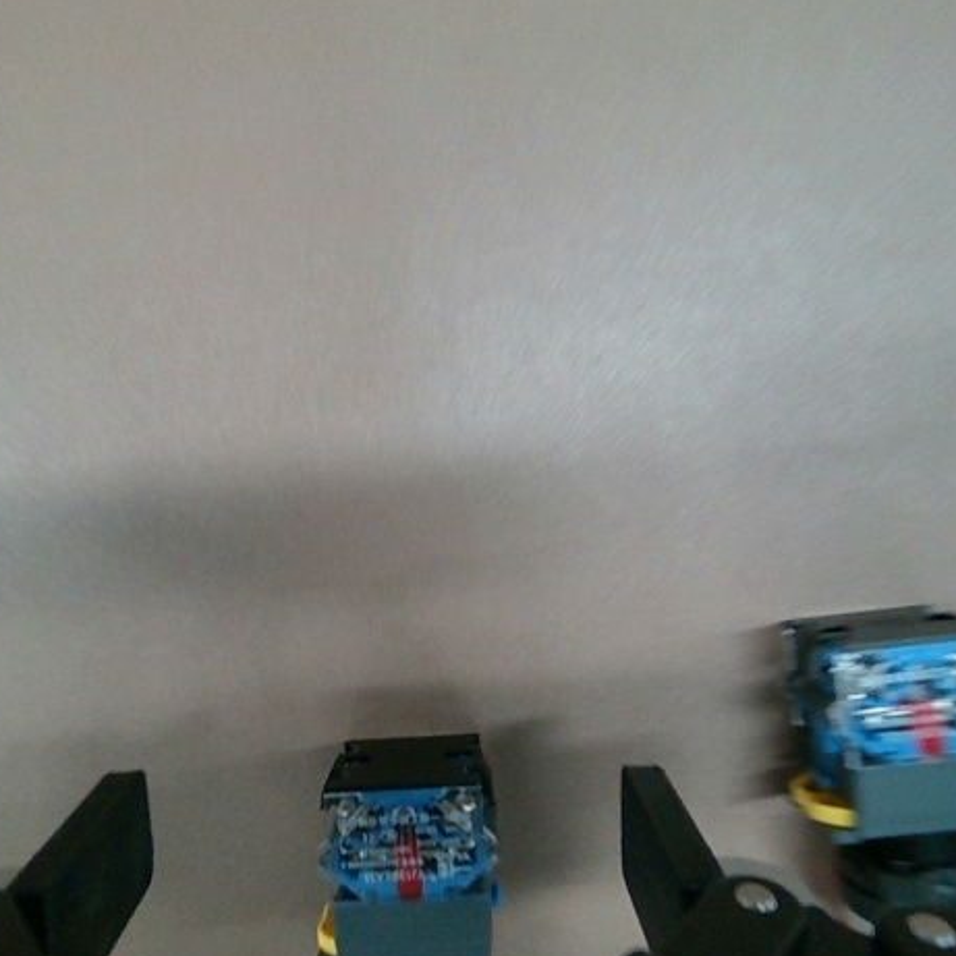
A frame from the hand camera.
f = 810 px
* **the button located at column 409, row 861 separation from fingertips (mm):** 16
